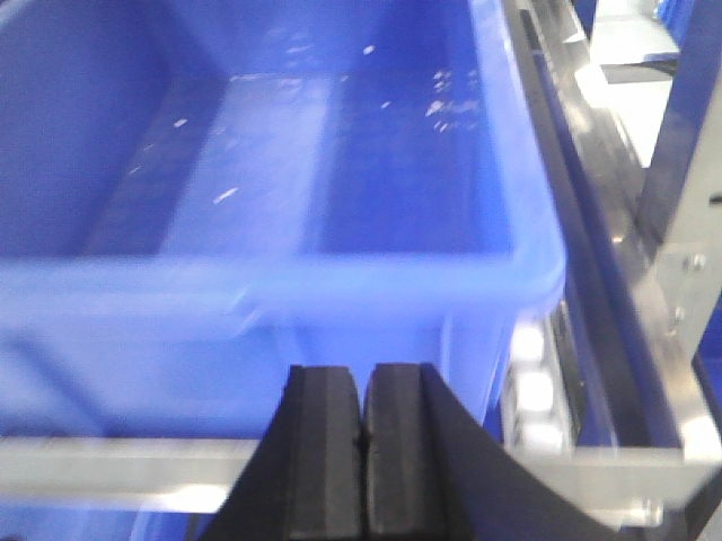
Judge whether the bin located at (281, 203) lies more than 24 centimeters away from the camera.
Yes.
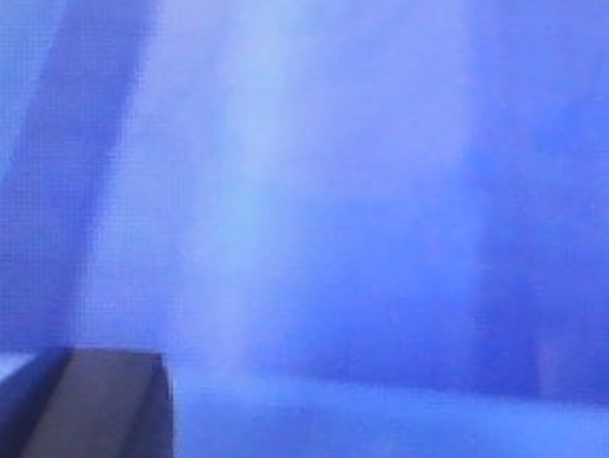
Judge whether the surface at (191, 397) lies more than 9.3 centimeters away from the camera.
Yes.
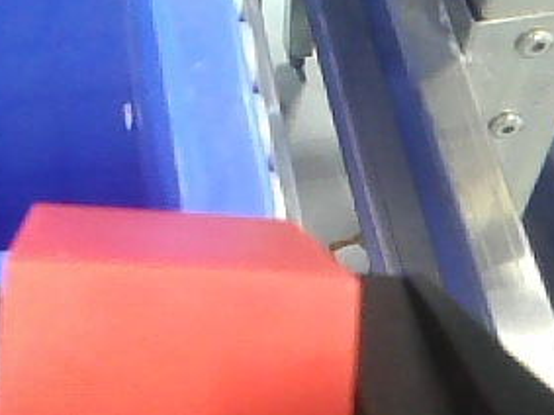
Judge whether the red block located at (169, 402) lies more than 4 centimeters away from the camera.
Yes.
